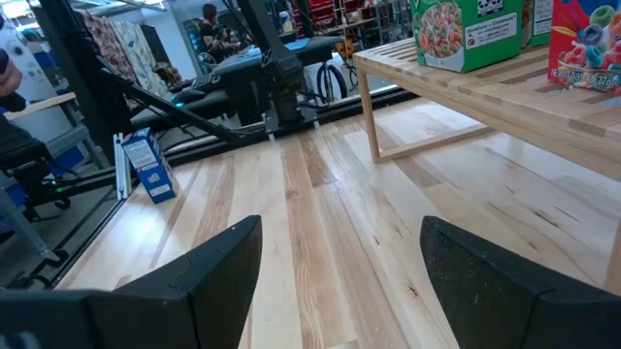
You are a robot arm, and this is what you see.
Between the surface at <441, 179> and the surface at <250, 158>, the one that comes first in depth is the surface at <441, 179>.
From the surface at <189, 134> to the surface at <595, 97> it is 81.2 centimeters.
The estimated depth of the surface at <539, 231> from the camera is 30.4 centimeters.
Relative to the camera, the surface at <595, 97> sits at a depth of 13.6 centimeters.
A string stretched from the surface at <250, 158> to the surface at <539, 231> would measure 51.3 centimeters.
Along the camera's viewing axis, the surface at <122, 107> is 68.2 centimeters out.
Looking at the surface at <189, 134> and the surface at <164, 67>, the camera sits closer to the surface at <189, 134>.
